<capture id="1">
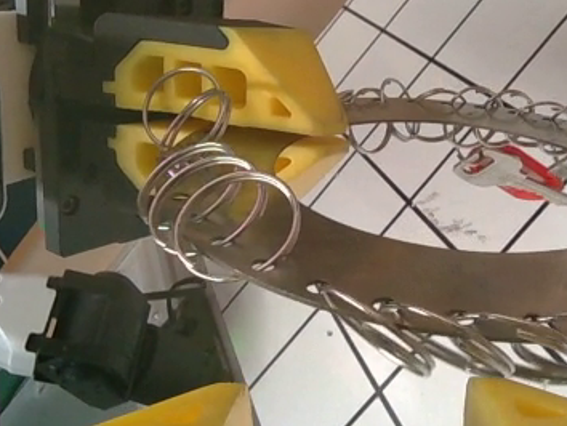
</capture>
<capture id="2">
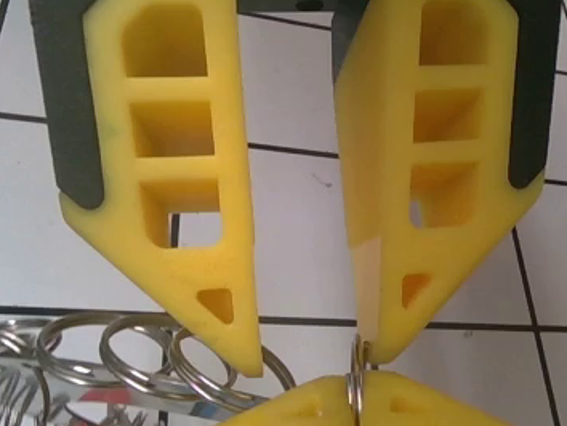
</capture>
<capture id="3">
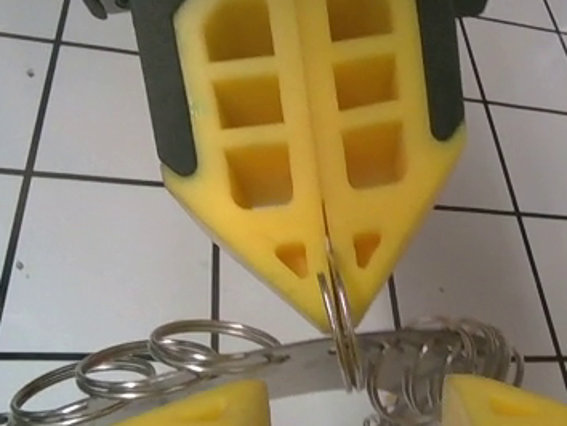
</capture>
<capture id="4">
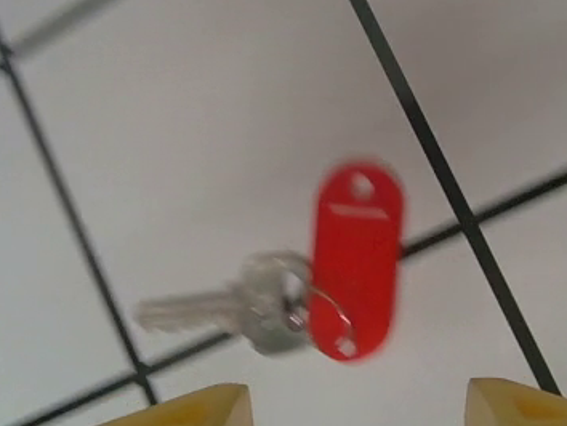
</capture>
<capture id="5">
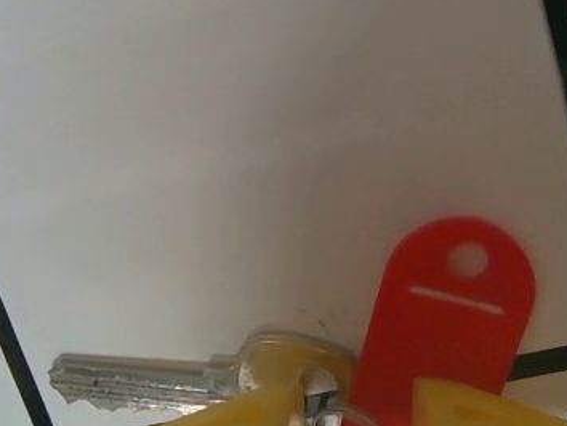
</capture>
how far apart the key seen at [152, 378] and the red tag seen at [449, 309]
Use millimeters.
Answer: 51 mm.
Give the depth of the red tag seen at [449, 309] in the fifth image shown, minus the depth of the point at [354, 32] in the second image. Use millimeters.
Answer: -23 mm.
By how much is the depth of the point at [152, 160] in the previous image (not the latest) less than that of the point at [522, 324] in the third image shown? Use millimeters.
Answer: 188 mm.
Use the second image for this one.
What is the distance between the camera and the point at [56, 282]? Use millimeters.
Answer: 295 mm.
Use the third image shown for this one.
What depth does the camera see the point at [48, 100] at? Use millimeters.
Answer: 376 mm.
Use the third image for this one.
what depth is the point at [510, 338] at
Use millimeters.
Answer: 359 mm.
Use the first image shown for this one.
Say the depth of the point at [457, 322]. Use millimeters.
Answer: 98 mm.
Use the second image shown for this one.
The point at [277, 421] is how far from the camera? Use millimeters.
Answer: 78 mm.
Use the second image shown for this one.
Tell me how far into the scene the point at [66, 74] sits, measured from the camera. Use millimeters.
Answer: 86 mm.
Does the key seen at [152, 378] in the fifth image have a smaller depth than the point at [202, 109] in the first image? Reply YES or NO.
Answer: YES.
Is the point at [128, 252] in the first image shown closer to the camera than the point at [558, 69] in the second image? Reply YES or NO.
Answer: NO.
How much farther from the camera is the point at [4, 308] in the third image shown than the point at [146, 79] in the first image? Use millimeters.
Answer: 129 mm.
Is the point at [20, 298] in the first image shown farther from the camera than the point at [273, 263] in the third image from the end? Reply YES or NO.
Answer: YES.
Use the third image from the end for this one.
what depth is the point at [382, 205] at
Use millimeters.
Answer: 102 mm.
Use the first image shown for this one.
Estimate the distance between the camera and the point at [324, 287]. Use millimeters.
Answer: 100 mm.
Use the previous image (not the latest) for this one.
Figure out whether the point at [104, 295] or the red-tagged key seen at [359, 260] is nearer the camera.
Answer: The red-tagged key seen at [359, 260].
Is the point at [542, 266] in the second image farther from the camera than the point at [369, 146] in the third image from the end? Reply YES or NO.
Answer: YES.
